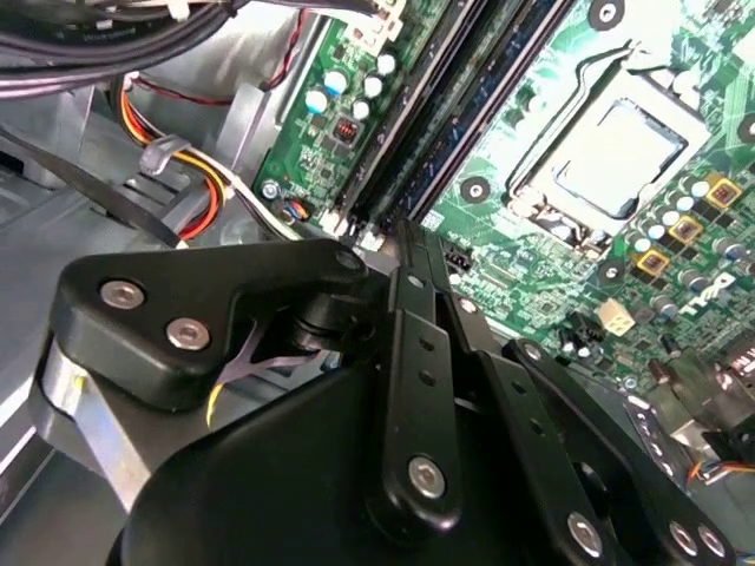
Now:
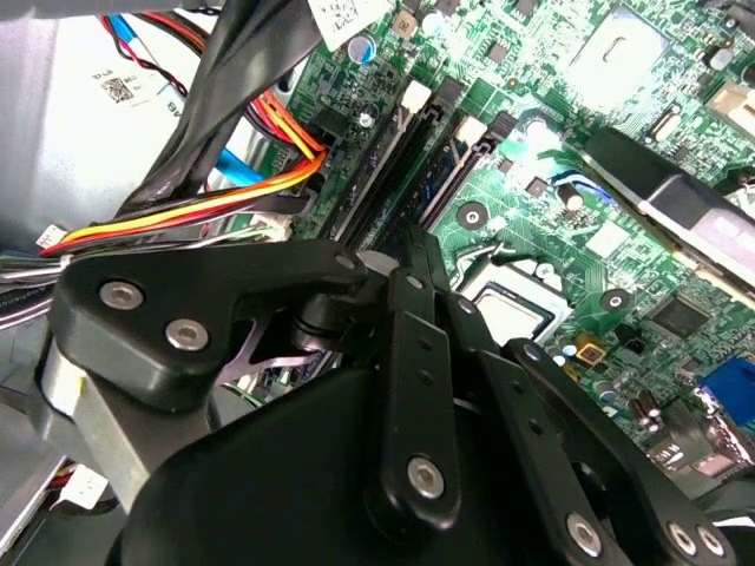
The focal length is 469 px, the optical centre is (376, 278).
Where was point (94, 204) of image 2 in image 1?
hidden
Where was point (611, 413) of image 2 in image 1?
[728, 281]
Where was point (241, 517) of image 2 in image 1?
on the gripper
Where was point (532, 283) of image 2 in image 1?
[666, 99]
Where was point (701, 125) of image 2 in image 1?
out of view
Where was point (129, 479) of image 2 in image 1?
on the gripper
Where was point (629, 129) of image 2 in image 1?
out of view
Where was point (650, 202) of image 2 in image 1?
out of view
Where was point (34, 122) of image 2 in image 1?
out of view
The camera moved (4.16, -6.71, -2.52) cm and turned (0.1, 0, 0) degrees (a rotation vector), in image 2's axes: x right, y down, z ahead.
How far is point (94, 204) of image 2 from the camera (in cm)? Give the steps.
In image 1: hidden, so can't triangulate
Depth ≈ 20.9 cm
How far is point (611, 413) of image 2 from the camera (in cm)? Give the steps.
In image 1: (728, 281)
Lens distortion: small
Without the rotation = (728, 281) rotated by (-0.1, 0, 0) degrees = (728, 282)
Parallax in y = 282 - 413 = -131 px
Pixels from centre = 282 - 278 = 4 px
Depth = (focal length · move down - pixels from centre · move ahead) / parallax = (469 · (-6.71) - 4 · (-2.52)) / (-131) = (-3146.99 - (-10.08)) / (-131) = -3136.91 / (-131) = 23.9 cm
